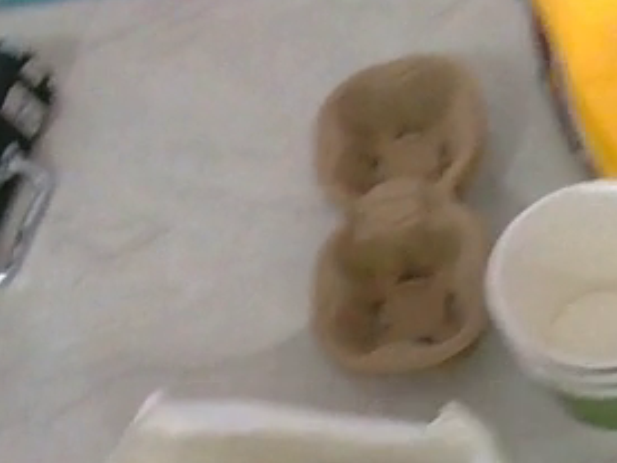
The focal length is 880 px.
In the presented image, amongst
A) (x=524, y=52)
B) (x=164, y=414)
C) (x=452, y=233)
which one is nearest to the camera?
(x=164, y=414)

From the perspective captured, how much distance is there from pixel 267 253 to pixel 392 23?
0.202 metres

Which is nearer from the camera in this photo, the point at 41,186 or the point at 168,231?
the point at 168,231

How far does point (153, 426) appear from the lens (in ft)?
0.940

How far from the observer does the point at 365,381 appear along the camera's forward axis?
553mm

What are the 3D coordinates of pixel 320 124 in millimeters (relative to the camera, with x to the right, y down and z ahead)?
(7, -69, 598)

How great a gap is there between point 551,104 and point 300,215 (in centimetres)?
18.1

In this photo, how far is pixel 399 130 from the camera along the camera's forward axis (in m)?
0.613

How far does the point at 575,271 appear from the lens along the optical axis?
0.398m

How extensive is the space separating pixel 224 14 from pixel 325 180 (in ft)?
0.827

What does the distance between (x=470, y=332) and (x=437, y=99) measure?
173 mm

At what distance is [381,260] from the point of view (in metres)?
0.554

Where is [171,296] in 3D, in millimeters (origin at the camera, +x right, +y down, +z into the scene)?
(-101, 48, 641)

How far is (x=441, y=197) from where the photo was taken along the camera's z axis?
1.748 ft

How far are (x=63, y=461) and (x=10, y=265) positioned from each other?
18.6 cm

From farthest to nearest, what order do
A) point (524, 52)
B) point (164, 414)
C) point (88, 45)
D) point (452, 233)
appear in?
point (88, 45), point (524, 52), point (452, 233), point (164, 414)

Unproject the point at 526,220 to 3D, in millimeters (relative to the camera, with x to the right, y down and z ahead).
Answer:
(97, -4, 406)

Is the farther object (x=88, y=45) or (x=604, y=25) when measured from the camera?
(x=88, y=45)

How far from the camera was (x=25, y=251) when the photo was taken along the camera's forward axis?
0.719 meters

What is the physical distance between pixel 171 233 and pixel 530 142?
267mm

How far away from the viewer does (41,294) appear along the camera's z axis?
0.691 metres

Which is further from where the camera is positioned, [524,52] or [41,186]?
[41,186]

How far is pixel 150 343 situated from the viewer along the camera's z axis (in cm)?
62.8
